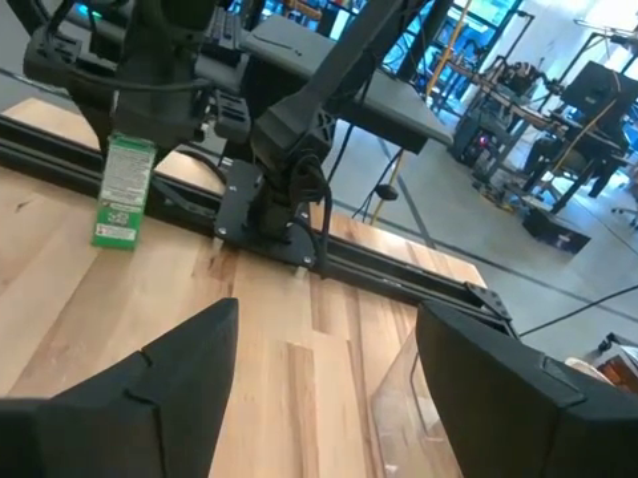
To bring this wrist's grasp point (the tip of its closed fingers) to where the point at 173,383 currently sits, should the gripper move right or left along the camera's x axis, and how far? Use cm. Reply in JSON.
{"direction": "left", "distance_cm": 2.7}

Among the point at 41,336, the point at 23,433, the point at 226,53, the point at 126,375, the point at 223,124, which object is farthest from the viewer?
the point at 226,53

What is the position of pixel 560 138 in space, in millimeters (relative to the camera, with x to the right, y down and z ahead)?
(2286, -953, 4204)

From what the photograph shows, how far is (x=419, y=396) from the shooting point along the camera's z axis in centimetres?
45.1

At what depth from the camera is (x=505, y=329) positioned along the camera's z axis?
61.1 centimetres

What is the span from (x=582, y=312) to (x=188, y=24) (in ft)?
11.482

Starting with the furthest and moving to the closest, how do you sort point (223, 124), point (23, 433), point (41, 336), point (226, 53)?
point (226, 53) → point (223, 124) → point (41, 336) → point (23, 433)

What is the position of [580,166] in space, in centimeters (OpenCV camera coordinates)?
(244.7, -68.0, 416.3)

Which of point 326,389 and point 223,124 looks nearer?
point 223,124

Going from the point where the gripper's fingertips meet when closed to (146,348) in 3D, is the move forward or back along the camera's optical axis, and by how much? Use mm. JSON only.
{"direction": "back", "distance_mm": 35}

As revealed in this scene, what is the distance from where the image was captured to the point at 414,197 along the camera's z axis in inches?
139.53

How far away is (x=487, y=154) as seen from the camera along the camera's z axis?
4845mm

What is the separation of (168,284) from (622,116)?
4557 mm

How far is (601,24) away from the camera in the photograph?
184.73 inches

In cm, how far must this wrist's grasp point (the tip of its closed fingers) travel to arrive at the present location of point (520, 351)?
4.5

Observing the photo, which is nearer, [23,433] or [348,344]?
[23,433]

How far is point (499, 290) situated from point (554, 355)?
51.5 cm

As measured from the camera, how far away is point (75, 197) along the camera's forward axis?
0.461m

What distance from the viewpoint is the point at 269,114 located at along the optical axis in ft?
1.524

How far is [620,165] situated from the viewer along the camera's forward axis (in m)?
4.178

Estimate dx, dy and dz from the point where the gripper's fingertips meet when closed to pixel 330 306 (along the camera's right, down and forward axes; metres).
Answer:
(0.008, 0.060, 0.399)

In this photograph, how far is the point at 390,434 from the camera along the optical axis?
0.394m

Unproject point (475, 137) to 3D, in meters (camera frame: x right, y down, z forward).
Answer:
(1.745, -1.141, 4.933)

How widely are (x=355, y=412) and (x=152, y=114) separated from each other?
1.029 ft

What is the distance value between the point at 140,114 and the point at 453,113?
17.839 feet

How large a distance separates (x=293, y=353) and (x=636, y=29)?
571.4 cm

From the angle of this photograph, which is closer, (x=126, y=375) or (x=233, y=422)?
(x=126, y=375)
